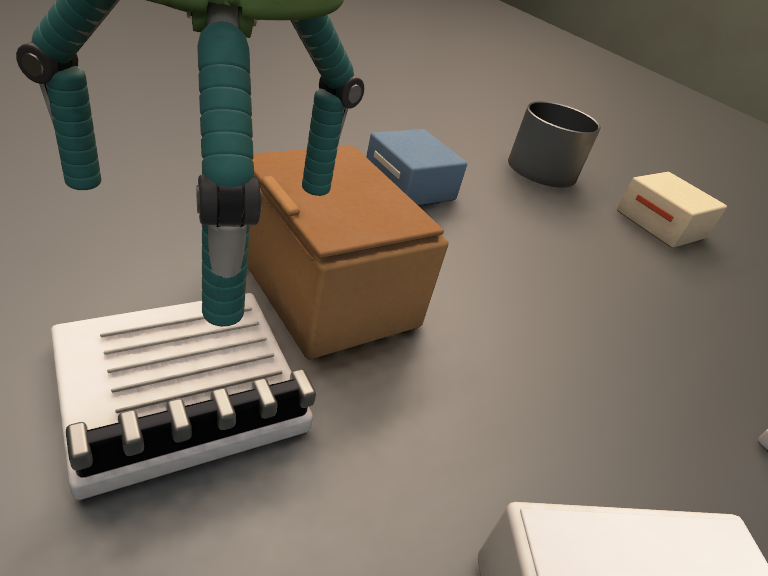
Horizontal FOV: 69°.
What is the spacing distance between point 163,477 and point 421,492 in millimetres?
156

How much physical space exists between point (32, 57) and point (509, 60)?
117.8 centimetres

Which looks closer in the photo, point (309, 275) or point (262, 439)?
point (262, 439)

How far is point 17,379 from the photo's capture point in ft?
1.170

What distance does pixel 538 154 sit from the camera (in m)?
0.730

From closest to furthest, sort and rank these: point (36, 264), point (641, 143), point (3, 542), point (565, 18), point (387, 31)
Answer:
point (3, 542) → point (36, 264) → point (641, 143) → point (387, 31) → point (565, 18)

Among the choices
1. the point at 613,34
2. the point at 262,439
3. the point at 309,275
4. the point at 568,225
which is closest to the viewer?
the point at 262,439

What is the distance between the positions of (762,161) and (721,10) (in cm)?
136.0

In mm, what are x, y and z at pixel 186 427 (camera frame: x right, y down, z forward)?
(-107, 76, 302)

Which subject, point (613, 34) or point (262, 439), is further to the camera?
point (613, 34)

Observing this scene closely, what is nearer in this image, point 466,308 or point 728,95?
point 466,308

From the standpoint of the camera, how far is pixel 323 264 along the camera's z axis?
365 mm

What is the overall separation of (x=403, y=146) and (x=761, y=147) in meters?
0.852

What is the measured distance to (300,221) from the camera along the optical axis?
0.384 meters

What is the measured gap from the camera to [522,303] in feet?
1.735

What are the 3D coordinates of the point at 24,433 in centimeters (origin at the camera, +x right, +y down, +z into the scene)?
(-21.3, 8.6, 32.9)

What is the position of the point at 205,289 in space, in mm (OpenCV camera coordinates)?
(-57, 0, 178)

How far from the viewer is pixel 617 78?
1289mm

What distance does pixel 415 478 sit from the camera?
35.8cm

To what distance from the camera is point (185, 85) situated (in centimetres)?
77.1

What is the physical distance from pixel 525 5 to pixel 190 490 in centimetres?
292.7

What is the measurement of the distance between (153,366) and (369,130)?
1.673 ft

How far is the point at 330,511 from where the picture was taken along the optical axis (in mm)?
329
